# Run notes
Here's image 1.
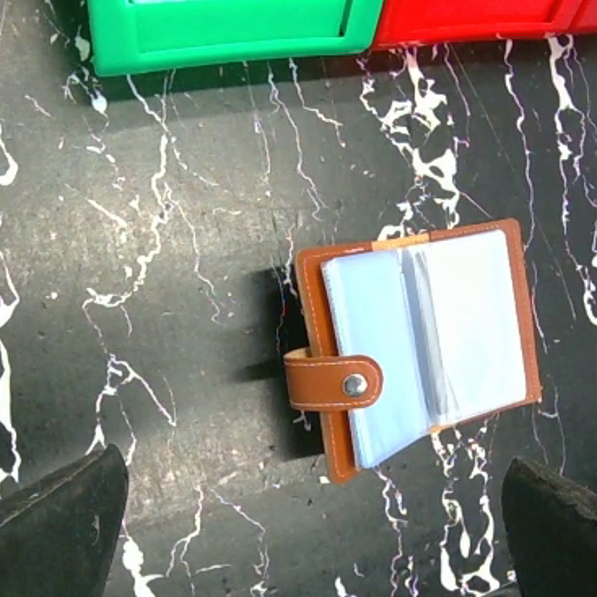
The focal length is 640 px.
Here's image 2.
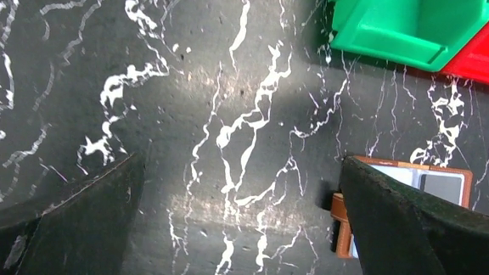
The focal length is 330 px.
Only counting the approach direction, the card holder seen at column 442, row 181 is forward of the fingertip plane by 100 millimetres.
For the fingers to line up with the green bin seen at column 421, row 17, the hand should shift 189 millimetres right.
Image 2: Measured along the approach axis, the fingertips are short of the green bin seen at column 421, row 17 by 232 millimetres.
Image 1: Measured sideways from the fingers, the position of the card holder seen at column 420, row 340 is 51 millimetres right.
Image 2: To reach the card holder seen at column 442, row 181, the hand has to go right.
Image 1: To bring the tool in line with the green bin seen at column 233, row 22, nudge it left.
